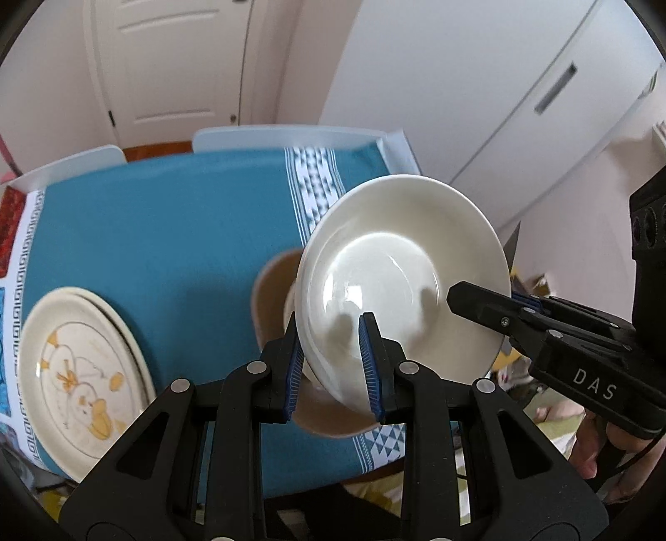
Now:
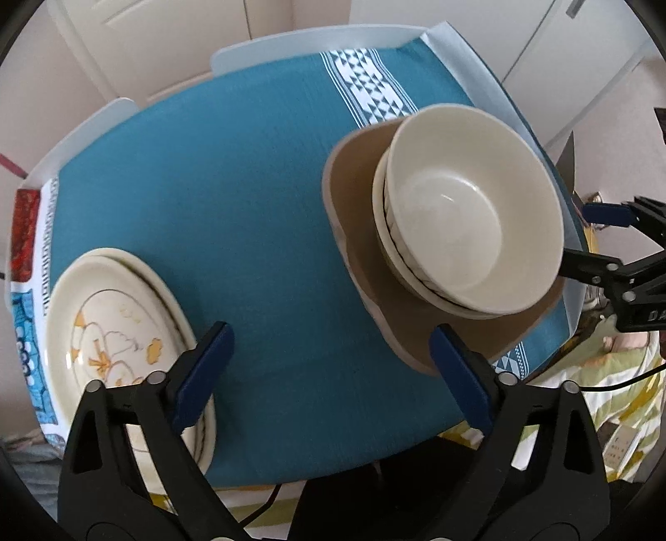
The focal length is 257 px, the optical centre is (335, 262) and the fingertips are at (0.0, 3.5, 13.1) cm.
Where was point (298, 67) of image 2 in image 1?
[263, 160]
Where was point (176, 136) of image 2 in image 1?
[151, 202]
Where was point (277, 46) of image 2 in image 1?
[250, 137]
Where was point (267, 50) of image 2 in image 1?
[241, 139]
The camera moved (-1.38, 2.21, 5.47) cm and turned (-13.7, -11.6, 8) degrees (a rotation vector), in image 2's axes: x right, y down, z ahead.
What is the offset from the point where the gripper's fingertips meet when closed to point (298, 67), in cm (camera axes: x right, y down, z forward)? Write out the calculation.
Same point in image 1: (263, 160)
Lens distortion: too large to triangulate
Depth by eye: about 20.4 cm
Right of the camera: about -3.7 cm
Down from the camera: about -19.9 cm
From the fingertips = (right, down, depth) - fingertips = (-3.7, -19.9, 20.4) - (0.0, 3.5, 13.1) = (-3.7, -23.4, 7.3) cm
Between the fingers? no
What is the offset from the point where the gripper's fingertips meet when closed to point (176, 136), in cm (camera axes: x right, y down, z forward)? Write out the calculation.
Same point in image 1: (151, 202)
Lens distortion: too large to triangulate
Depth by eye: about 17.9 cm
Right of the camera: about -14.4 cm
Down from the camera: about -11.4 cm
From the fingertips = (right, down, depth) - fingertips = (-14.4, -11.4, 17.9) - (0.0, 3.5, 13.1) = (-14.4, -14.9, 4.8) cm
Between the fingers? no
